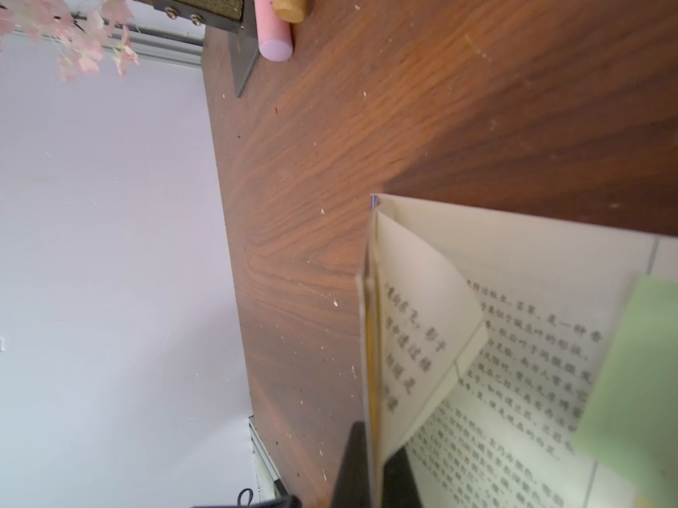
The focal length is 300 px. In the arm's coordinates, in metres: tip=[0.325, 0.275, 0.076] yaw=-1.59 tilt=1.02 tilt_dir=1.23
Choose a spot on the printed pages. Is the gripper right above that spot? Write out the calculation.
Printed pages: at (503, 370)
Spot straight below the gripper: (472, 377)
Gap right in the image ~ 0.012 m
Gap up in the image ~ 0.008 m
Image right, in the arm's axes = (cos(yaw), sin(yaw)) = (cos(-1.59), sin(-1.59)) = (-0.019, -1.000)
Image up, in the arm's axes = (-sin(yaw), cos(yaw)) = (1.000, -0.019)
Move = gap right * image right + gap up * image up = 0.012 * (-0.019, -1.000) + 0.008 * (1.000, -0.019) = (0.008, -0.012) m
New position = tip + move = (0.325, 0.275) + (0.008, -0.012) = (0.333, 0.263) m
Length of the move = sqrt(0.008**2 + (-0.012)**2) = 0.014 m
Lined up (within 0.02 m)? 0.014 < 0.02, so yes
